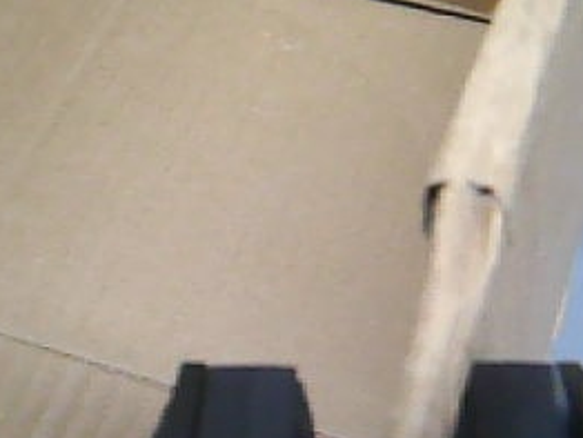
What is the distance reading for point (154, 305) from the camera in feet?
1.038

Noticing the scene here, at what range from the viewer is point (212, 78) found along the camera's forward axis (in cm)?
35.5

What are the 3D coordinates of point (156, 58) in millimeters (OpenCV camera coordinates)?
(-44, -53, 361)

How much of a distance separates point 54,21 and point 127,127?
0.055m

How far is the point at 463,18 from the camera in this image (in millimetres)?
354

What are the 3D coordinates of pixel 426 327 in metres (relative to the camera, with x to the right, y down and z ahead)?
(0.013, 0.011, 0.107)

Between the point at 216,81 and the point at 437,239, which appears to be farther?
the point at 216,81

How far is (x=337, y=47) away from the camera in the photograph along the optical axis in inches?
13.95

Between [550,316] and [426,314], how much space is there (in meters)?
0.105

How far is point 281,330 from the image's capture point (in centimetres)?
30.6

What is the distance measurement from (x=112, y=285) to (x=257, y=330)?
0.046 m

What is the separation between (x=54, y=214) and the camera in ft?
1.103

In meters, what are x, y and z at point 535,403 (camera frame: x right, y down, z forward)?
(0.022, 0.017, 0.101)

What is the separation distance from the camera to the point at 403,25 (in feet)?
1.163

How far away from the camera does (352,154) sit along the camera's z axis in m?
0.334

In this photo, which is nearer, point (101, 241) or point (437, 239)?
point (437, 239)

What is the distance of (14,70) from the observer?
36.6 centimetres

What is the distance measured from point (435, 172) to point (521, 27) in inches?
0.84

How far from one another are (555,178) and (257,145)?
18.6cm
